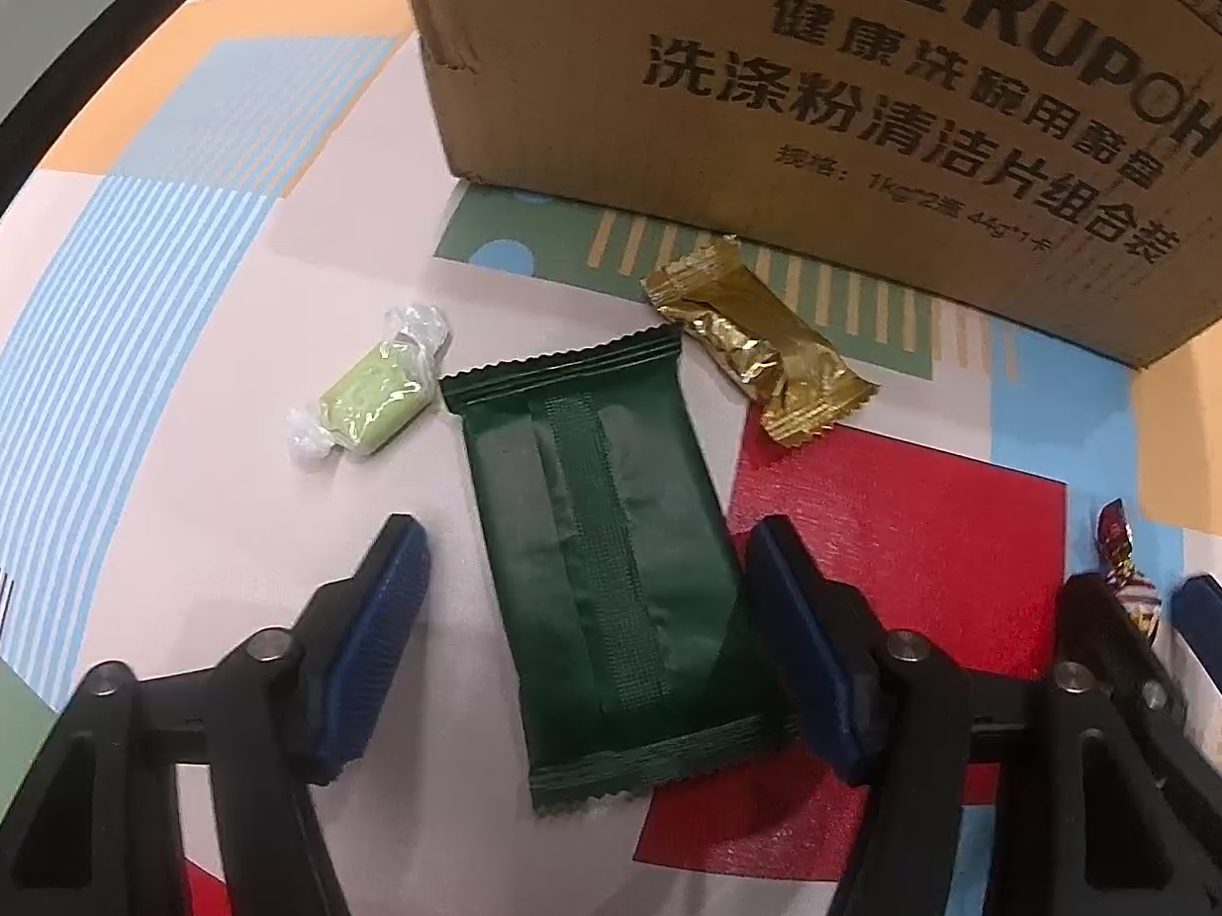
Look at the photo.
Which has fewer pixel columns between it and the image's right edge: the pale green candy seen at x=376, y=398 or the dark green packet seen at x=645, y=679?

the dark green packet

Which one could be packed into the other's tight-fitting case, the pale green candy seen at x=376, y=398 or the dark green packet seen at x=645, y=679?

the pale green candy

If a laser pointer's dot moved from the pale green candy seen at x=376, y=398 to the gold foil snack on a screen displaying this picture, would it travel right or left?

right

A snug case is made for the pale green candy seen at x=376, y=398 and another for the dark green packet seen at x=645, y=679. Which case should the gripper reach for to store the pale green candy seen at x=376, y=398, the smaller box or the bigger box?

the smaller box

